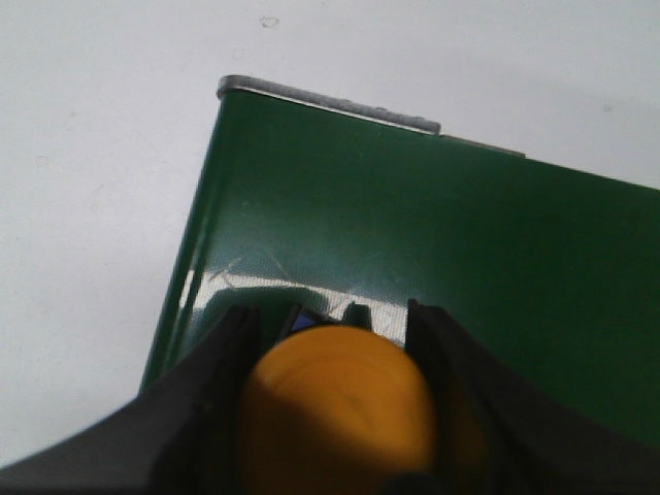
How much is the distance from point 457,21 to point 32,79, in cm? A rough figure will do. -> ~21cm
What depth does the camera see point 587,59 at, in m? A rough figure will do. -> ~0.27m
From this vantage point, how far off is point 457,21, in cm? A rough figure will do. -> ~27cm
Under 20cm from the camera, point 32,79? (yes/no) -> no
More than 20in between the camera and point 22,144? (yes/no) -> no
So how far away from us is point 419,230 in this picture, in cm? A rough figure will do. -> ~18cm
